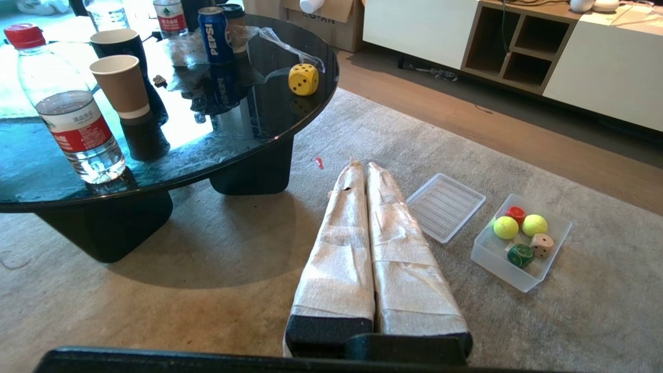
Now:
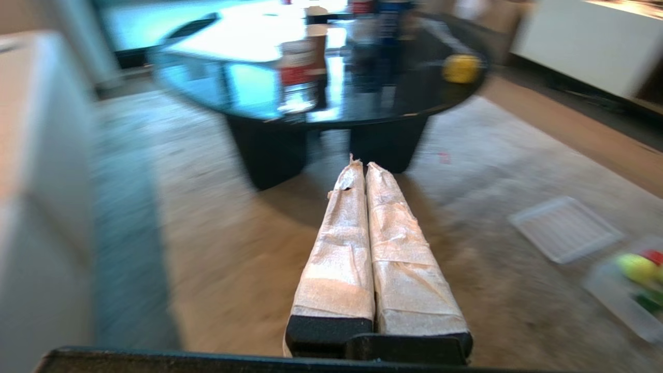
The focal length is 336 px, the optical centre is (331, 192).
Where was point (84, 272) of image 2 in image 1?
out of view
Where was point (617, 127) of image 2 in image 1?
[461, 95]
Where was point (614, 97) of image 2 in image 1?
[451, 69]
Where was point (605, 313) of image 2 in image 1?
[492, 279]
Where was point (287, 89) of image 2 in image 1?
[76, 158]
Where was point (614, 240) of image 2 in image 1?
[482, 204]
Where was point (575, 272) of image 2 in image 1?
[459, 247]
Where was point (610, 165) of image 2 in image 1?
[464, 132]
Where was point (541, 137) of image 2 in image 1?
[403, 119]
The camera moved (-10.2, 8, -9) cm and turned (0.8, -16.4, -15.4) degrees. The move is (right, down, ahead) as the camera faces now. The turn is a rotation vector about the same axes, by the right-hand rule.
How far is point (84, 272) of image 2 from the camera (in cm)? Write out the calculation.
Same point in image 1: out of view, so can't triangulate
Depth by eye ≈ 67.7 cm
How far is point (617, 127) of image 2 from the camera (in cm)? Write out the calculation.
Same point in image 1: (461, 95)
Lens distortion: small
Corrected for the turn = (461, 95) rotated by (-0.8, 16.4, 15.4) degrees = (614, 142)
Disparity in y = 142 − 127 = 15 px
Pixels from centre = 142 − 192 = -50 px
Depth = (focal length × move down − pixels from centre × move ahead) / disparity = (336 × 8 − (-50) × (-9)) / 15 = (2688 − 450) / 15 = 2238 / 15 = 149.2 cm
